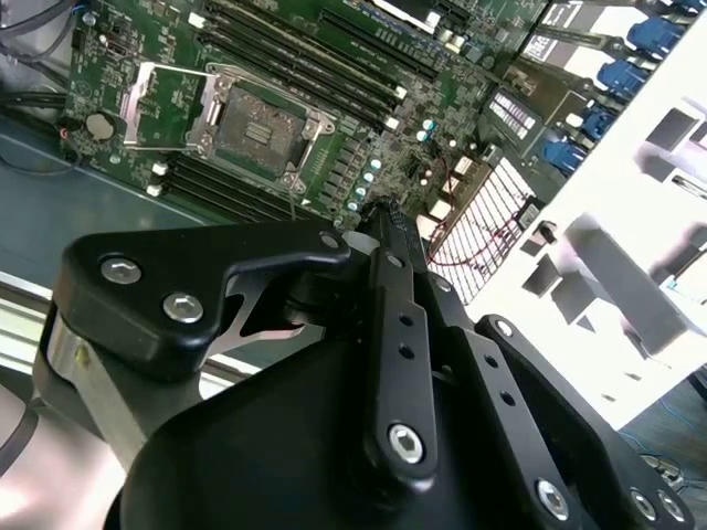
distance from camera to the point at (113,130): 33.8 cm.
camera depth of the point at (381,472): 6.1 cm.
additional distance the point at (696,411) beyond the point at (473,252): 140.3 cm.
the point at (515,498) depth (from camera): 6.6 cm.
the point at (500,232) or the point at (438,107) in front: The point at (500,232).
